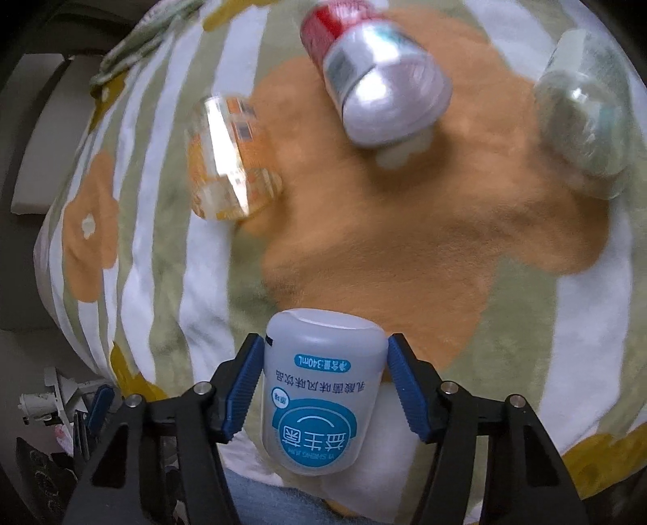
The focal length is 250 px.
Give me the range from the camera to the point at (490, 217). 10 cm
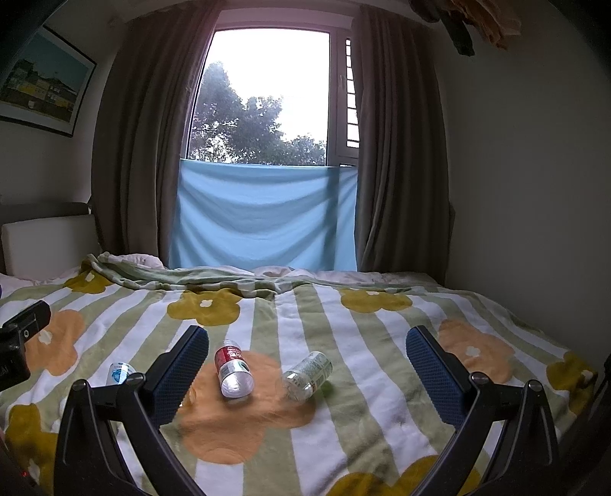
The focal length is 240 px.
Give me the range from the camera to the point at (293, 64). 113 cm
